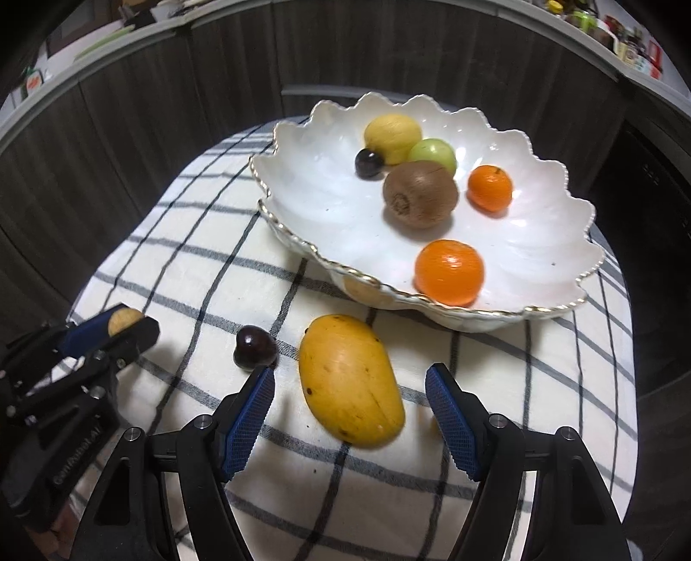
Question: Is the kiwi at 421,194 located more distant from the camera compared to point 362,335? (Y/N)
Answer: Y

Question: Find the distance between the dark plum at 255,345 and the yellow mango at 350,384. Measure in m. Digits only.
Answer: 0.06

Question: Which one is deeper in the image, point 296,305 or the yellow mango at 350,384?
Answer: point 296,305

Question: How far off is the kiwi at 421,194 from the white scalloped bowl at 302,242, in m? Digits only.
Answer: 0.10

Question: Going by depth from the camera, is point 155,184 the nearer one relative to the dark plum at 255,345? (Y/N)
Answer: N

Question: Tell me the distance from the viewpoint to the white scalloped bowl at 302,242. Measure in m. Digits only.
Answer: 0.13

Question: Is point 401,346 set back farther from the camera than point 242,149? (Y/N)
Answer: N

